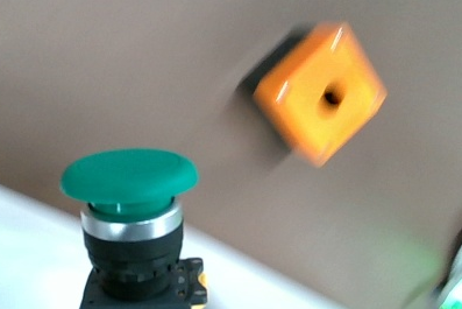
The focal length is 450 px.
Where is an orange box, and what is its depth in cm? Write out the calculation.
Location: (322, 92)
Endpoints: (289, 53), (359, 128)
Size in pixels = √((359 - 289)² + (128 - 53)²) = 103 px
Actual size ≈ 8.5 cm
Depth = focal length × actual size / size in pixels = 450 × 8.5 / 103 = 37.1 cm
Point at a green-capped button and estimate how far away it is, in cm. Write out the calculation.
Location: (128, 184)
Endpoints: (65, 192), (196, 177)
Size in pixels = √((196 - 65)² + (192 - 177)²) = 132 px
Actual size ≈ 3.6 cm
Depth = focal length × actual size / size in pixels = 450 × 3.6 / 132 = 12.3 cm
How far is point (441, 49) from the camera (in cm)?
45.1
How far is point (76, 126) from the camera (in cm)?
36.5
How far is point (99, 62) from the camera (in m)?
0.35
